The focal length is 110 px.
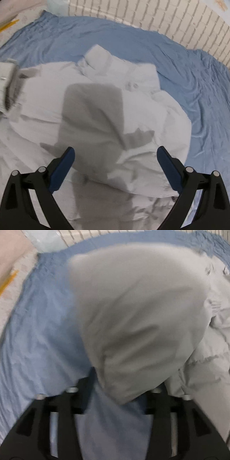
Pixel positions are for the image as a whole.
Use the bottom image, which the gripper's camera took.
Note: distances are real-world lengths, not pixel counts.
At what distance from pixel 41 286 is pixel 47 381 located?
19.07 inches

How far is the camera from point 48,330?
0.257 m

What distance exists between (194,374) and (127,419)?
12.7cm

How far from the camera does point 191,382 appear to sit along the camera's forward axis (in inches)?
4.97

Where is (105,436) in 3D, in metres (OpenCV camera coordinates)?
(-0.015, 0.159, 0.139)

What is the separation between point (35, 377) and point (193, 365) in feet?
1.102

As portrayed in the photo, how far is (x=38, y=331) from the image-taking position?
0.267 meters

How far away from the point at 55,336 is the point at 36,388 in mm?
140

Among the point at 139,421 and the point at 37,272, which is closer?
the point at 139,421

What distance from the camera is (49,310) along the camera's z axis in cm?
29.4

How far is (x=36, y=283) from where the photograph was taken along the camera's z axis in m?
0.444

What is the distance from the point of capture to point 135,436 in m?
0.130

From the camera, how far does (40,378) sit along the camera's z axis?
0.685ft

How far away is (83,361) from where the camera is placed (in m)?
0.201

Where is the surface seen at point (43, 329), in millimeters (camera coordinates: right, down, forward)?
(-208, -45, 265)

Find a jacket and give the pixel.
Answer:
[131, 318]

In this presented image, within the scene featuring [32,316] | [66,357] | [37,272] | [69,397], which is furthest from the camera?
[37,272]
